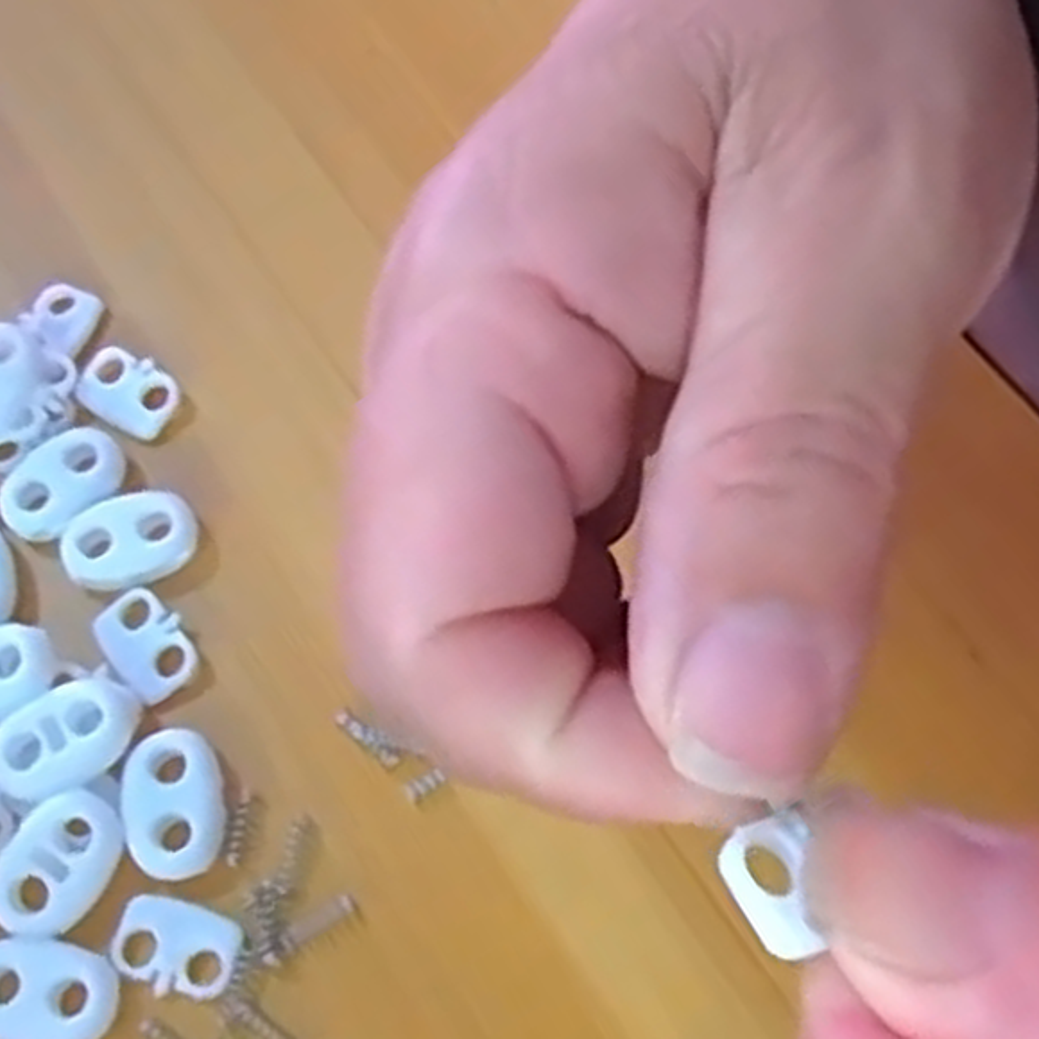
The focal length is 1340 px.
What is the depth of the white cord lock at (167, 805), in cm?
20.0
